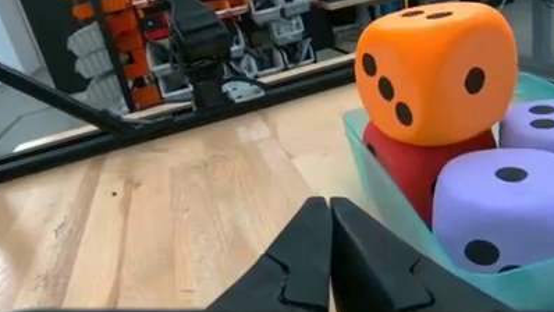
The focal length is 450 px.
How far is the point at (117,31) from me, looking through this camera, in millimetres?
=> ~2457 millimetres
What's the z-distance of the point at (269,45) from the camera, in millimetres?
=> ~2259 millimetres
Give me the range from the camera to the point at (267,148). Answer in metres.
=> ~0.572 metres
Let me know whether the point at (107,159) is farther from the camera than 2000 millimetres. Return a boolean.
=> False
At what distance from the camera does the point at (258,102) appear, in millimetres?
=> ~710 millimetres
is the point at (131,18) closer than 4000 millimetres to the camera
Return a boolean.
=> True
